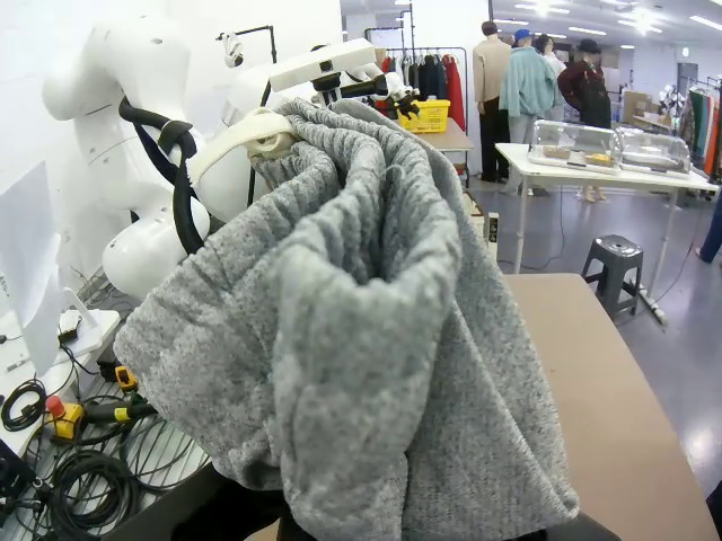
* **range to the spot at 668,265:** 2.50 meters
* **range the spot at 392,20 to the spot at 542,58:** 4.15 meters
* **estimated depth of the spot at 678,363:** 1.65 meters
* **shallower of the spot at 81,319 and the spot at 392,20:** The spot at 81,319
* **the spot at 108,413 camera range:** 0.70 meters
* **camera-nearest of the spot at 670,522 and the spot at 542,58:** The spot at 670,522
